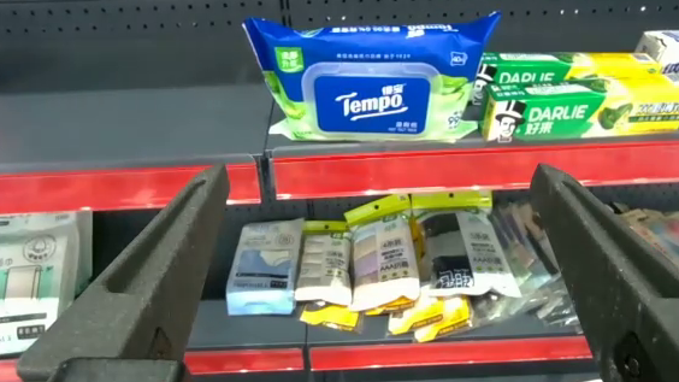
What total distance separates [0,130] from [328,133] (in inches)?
13.87

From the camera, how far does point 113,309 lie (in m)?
0.076

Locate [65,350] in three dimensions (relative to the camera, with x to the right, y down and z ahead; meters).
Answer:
(-0.047, 0.027, 0.068)

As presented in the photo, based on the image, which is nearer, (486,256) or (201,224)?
(201,224)

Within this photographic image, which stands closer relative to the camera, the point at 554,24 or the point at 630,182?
the point at 630,182

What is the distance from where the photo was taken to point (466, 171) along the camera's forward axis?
375mm

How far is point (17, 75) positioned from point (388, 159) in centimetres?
50.0

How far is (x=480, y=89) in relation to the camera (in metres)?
0.393

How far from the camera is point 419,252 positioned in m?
0.732

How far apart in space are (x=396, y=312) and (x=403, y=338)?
4.5 cm

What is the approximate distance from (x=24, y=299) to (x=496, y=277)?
79.7 centimetres

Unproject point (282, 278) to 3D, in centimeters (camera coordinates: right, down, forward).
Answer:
(-10.3, 15.9, 71.4)

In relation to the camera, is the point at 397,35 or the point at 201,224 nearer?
the point at 201,224

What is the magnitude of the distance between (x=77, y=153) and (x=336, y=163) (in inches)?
9.88

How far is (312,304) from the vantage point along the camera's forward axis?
0.710 meters

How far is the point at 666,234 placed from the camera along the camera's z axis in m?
0.724

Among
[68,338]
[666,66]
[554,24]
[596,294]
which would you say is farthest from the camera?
[554,24]

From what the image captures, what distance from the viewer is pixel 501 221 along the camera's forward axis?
804 mm

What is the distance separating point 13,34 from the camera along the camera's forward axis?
0.582 meters

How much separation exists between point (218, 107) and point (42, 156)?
0.562 feet

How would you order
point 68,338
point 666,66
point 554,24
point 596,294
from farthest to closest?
point 554,24 → point 666,66 → point 596,294 → point 68,338

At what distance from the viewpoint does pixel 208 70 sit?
19.88 inches

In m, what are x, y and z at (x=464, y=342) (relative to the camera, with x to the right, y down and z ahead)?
(0.219, 0.268, 0.692)
